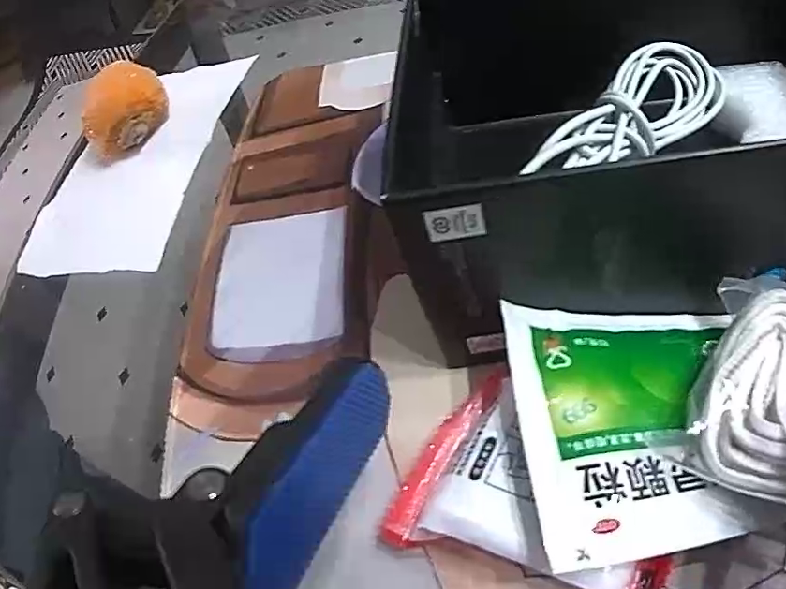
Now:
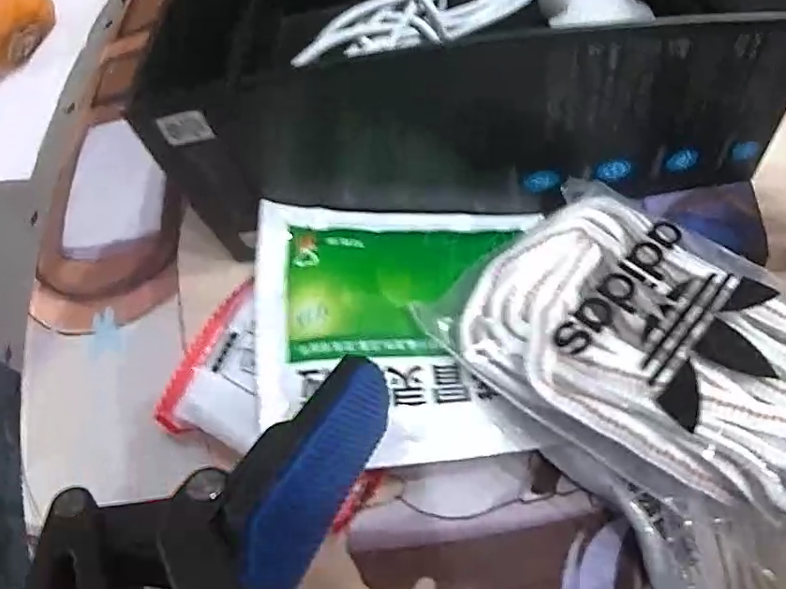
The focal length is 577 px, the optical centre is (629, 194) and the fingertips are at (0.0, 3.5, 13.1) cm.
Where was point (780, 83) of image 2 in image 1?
out of view
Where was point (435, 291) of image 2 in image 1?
[687, 386]
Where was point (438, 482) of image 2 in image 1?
[702, 566]
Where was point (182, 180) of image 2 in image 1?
[424, 278]
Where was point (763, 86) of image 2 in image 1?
out of view
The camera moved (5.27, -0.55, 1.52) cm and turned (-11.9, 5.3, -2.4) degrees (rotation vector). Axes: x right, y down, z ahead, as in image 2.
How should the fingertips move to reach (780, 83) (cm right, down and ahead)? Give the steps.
Match in image 1: out of view, so can't triangulate
Estimated depth ≈ 15.6 cm
Right of the camera ≈ 4.2 cm
Down from the camera ≈ -3.1 cm
Offset = (right, down, depth) − fingertips = (4.2, -3.1, 15.6) − (0.0, 3.5, 13.1) = (4.2, -6.6, 2.5) cm
Between the fingers? no
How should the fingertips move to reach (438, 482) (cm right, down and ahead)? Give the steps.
Match in image 1: (702, 566)
Lens distortion: too large to triangulate
Estimated depth ≈ 13.1 cm
Right of the camera ≈ -5.0 cm
Down from the camera ≈ 7.5 cm
Offset = (right, down, depth) − fingertips = (-5.0, 7.5, 13.1) − (0.0, 3.5, 13.1) = (-5.0, 4.0, 0.0) cm
Between the fingers? no
